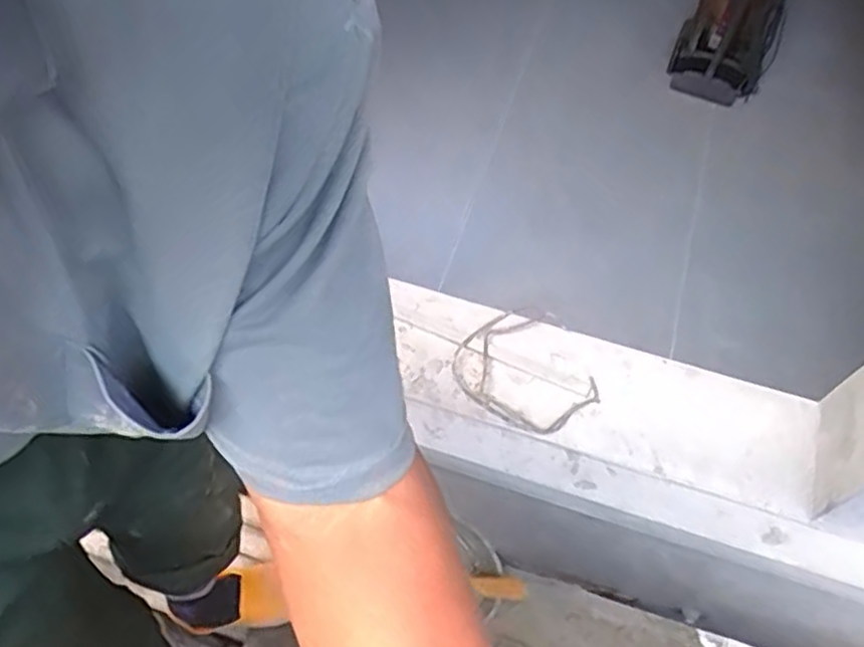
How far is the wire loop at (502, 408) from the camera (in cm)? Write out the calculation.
Opposite edges: (486, 321), (559, 430)
Real size ≈ 26.3 cm
Apparent size = √((559 - 486)² + (430 - 321)²) = 131 px
Focal length ≈ 730 px
Depth = focal length × real size / apparent size = 730 × 26.3 / 131 = 146.6 cm
